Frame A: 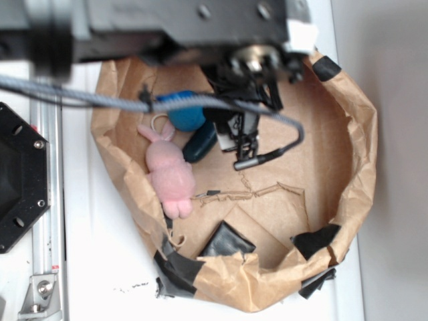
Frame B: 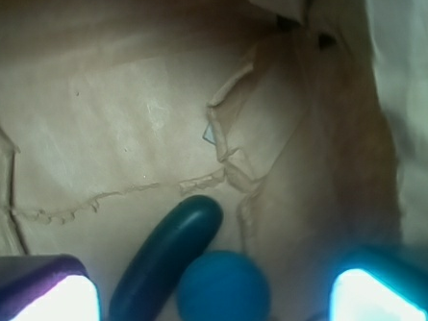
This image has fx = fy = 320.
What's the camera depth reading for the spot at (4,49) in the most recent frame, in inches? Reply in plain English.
Maybe 5.5 inches.
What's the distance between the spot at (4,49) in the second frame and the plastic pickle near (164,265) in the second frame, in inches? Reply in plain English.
Roughly 4.9 inches in a straight line.
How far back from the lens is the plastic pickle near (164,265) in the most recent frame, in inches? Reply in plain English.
Maybe 5.5 inches.
